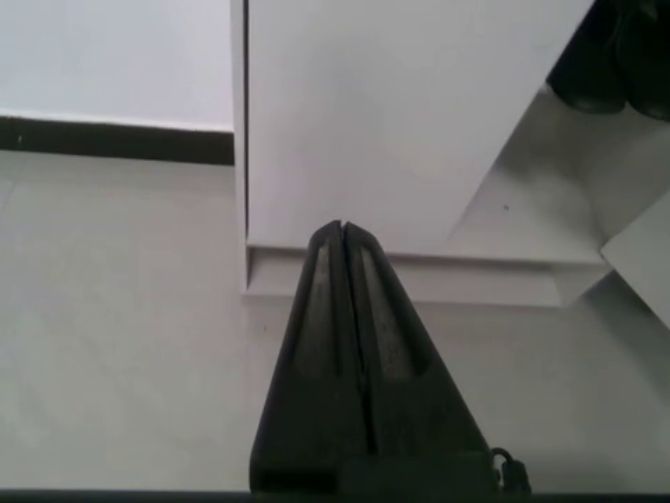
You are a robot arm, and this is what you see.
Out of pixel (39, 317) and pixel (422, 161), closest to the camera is pixel (422, 161).
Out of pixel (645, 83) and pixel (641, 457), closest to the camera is pixel (645, 83).
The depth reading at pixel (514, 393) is 0.572 m.
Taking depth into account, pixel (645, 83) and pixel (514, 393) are 0.362 m apart.
